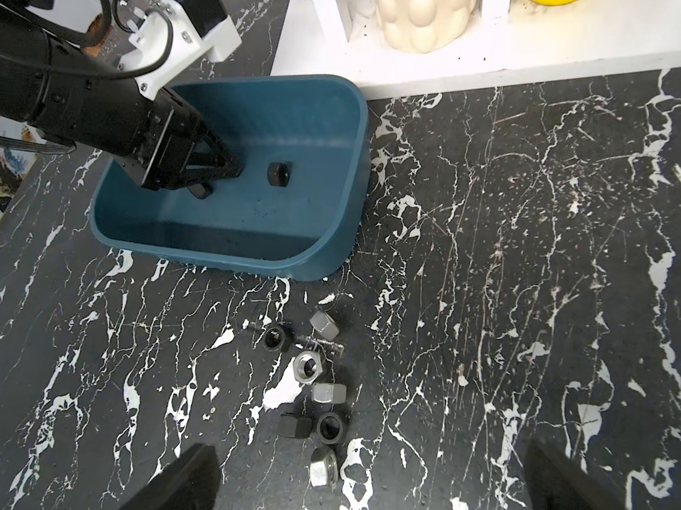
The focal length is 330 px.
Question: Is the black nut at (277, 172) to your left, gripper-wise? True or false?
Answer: true

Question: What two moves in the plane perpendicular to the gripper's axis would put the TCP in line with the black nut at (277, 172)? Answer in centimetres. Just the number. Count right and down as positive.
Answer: (-9.5, -2.8)

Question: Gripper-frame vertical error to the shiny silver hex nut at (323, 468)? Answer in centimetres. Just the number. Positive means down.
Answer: 12.0

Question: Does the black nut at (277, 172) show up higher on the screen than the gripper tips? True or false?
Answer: true

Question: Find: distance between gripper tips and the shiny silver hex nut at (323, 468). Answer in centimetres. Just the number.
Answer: 14.8

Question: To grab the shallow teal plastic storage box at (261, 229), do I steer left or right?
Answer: left

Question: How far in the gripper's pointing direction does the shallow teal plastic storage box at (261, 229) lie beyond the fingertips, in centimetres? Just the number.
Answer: 24.0

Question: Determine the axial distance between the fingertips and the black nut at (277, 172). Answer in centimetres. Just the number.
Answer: 26.0

